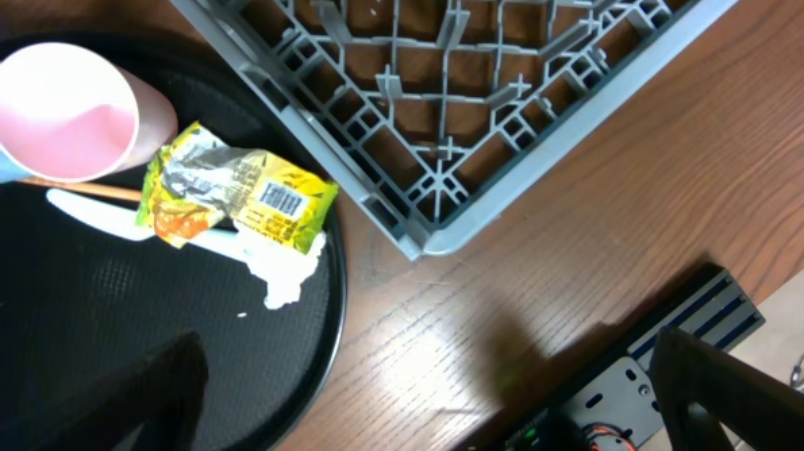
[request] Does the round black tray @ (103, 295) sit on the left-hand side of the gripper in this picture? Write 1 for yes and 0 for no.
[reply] 1
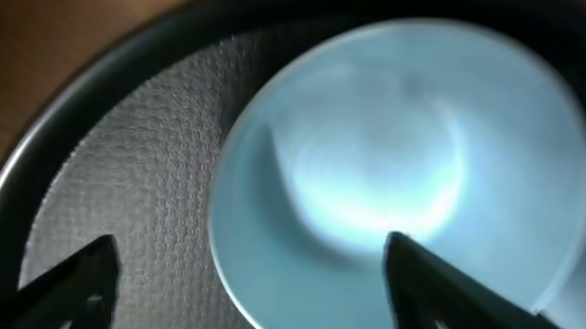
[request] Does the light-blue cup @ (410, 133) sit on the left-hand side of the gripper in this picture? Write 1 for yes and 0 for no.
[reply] 0
